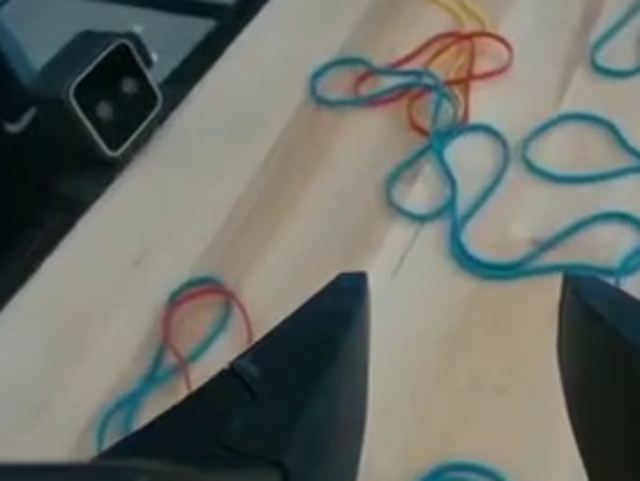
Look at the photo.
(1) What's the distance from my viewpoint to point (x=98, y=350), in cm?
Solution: The z-distance from the camera to point (x=98, y=350) is 30.9 cm.
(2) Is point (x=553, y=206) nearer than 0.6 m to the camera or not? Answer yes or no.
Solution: Yes.
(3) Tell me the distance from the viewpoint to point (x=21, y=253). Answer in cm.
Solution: Looking through the camera, point (x=21, y=253) is about 35.1 cm away.
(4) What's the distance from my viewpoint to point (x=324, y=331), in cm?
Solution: Point (x=324, y=331) is at a depth of 8.6 cm.
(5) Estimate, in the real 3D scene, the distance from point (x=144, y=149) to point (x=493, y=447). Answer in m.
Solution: Between point (x=144, y=149) and point (x=493, y=447), the distance is 0.223 m.
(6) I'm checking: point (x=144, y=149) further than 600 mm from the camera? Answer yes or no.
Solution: No.
